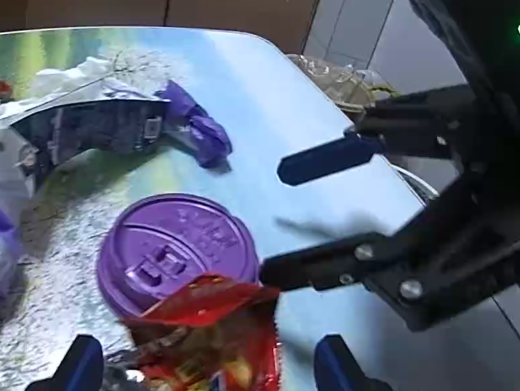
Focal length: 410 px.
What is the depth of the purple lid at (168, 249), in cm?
20.8
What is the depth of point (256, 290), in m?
0.133
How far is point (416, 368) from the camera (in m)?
0.199
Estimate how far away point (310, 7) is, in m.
1.127
